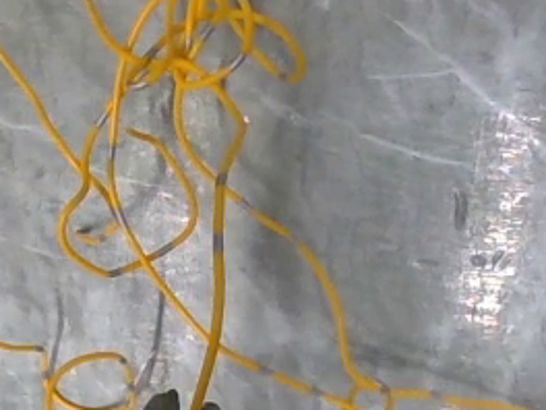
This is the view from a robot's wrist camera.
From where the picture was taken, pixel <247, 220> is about 19.4 centimetres away.
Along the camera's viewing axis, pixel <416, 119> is 18.6 centimetres out.
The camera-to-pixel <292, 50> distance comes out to 18.5 centimetres.
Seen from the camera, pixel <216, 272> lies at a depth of 19.7 centimetres.
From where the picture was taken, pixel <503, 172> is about 18.7 centimetres away.
